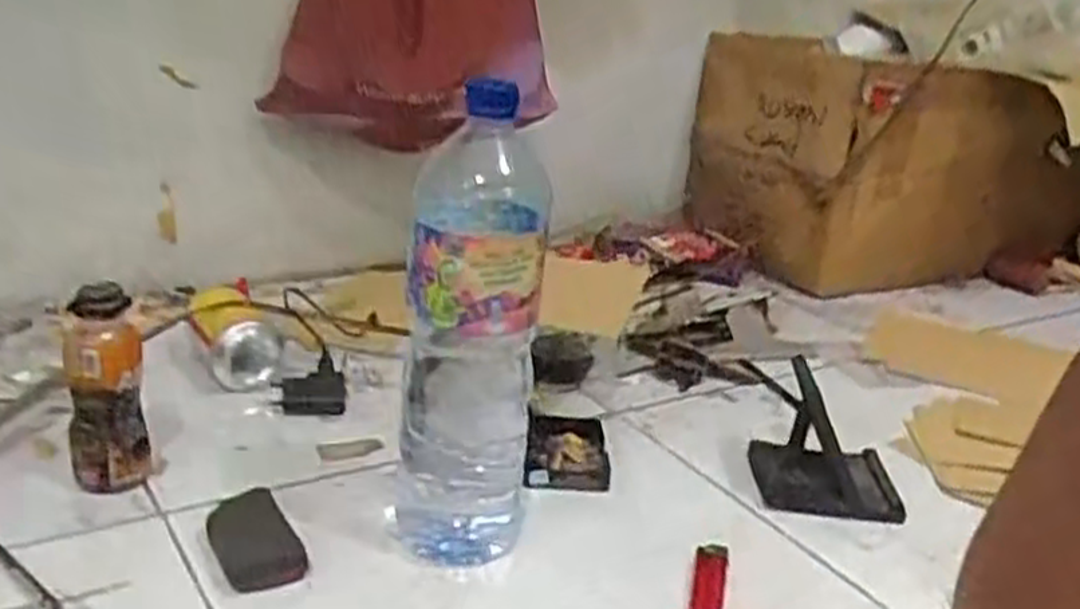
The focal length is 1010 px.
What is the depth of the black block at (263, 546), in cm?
67.6
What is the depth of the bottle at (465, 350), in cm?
66.3
